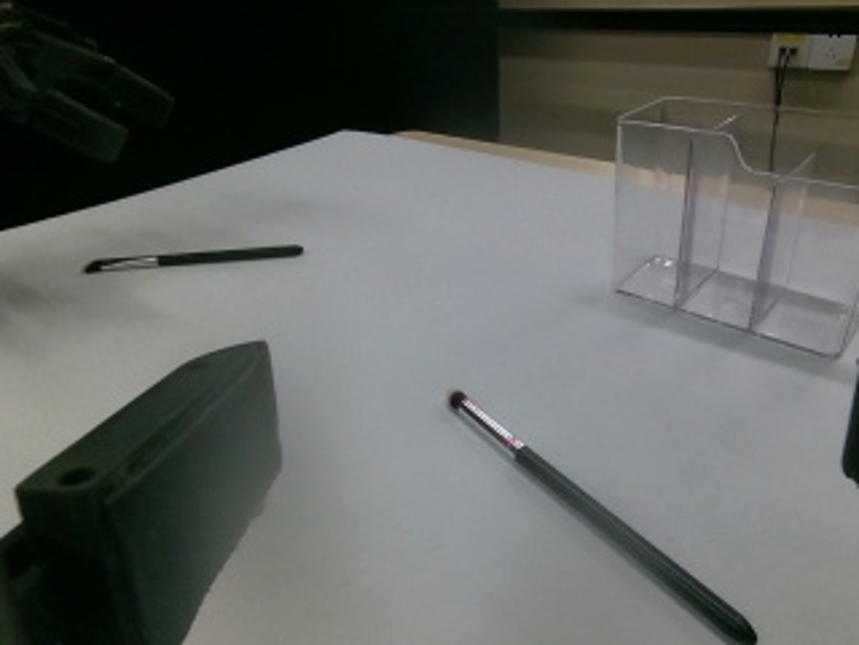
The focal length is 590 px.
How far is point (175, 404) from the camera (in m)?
0.067
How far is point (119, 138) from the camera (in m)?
0.332
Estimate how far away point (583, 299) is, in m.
0.344
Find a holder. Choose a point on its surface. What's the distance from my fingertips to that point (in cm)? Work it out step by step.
Where the fingertips would meet: pixel (552, 355), depth ≈ 11.2 cm
Holder: pixel (758, 184), depth ≈ 26.4 cm
Forward = object depth − fingertip depth = 26.4 − 11.2 = 15.2 cm
Right of the fingertips ≈ 10.5 cm
Down from the fingertips ≈ -6.9 cm
Distance = √(forward² + right² + down²) = √(15.2² + 10.5² + (-6.9)²) = 19.7 cm
